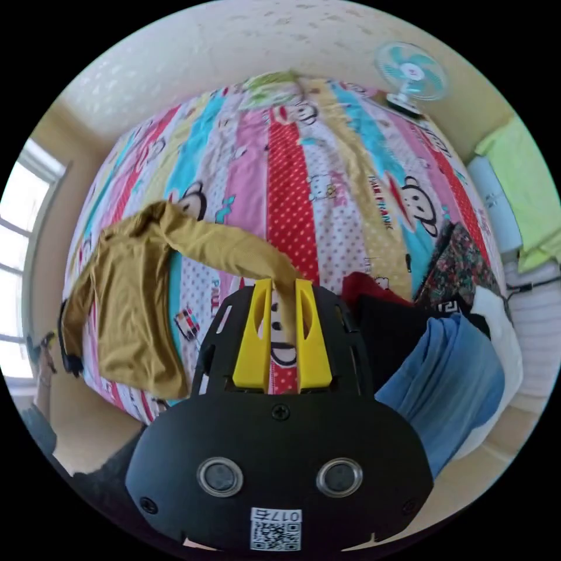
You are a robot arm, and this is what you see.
Give a pixel on the bed, and its distance along the optical axis in cm. (327,175), 33.7 cm
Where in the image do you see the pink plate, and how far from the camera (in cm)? Not visible.
Looking at this photo, what's the depth of the spot at pixel (207,147), in cm? 40.4
